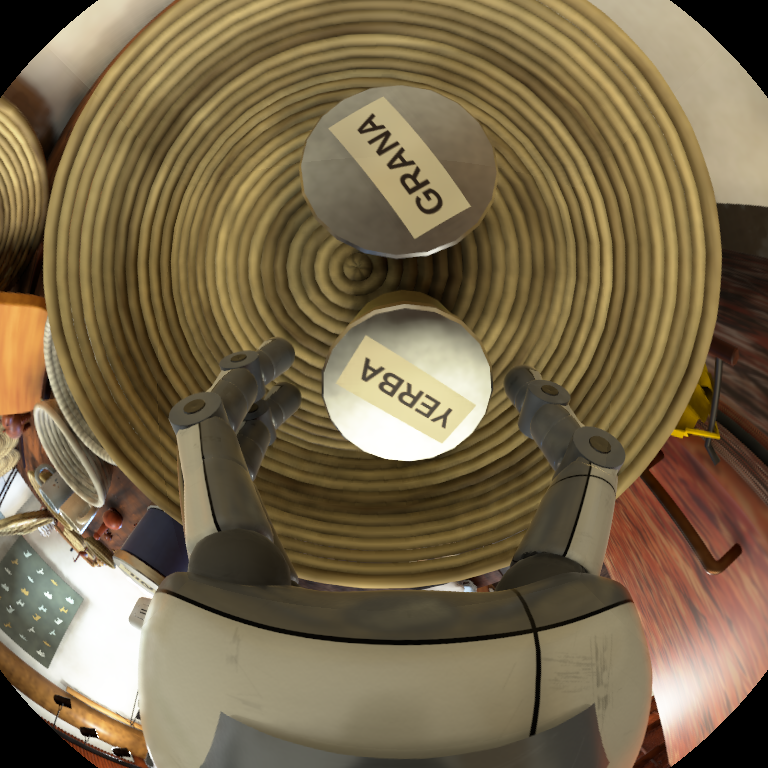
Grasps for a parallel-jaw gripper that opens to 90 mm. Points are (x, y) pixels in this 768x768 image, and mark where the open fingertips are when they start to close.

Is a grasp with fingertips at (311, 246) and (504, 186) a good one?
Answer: Yes

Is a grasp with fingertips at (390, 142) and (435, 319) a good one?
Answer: No

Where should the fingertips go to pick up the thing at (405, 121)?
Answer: [[296, 188], [501, 195]]

